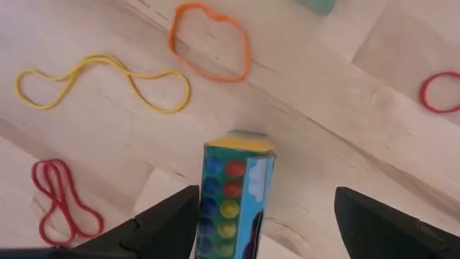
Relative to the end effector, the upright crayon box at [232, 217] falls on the left.
